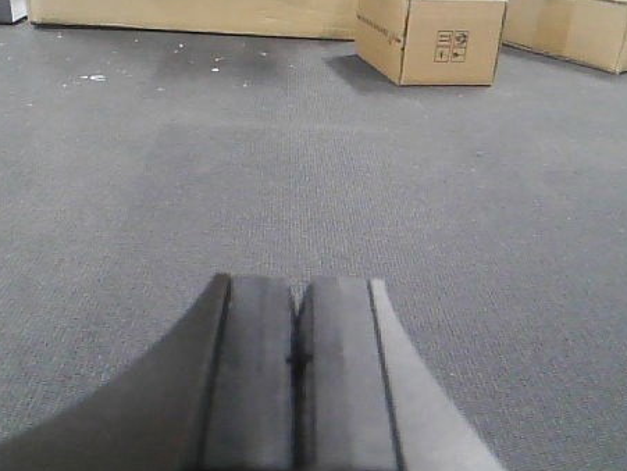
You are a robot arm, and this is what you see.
1. In three-dimensional space, how far apart are pixel (601, 193) and pixel (120, 161)? No need to be exact.
Best guess: 0.36 m.
2. In three-dimensional space, how far apart are pixel (52, 160) and pixel (149, 343)? No need to be exact.
Best guess: 0.23 m.
3. In three-dimensional space, how far apart are pixel (395, 72) and pixel (328, 430)? No need to be exact.
Best guess: 0.69 m.
4. From this vantage point, how far off is pixel (601, 193)? No need to be exact.
Close to 0.52 m.
5. distance from camera to pixel (52, 160)? No need to be exact.
Close to 0.50 m.
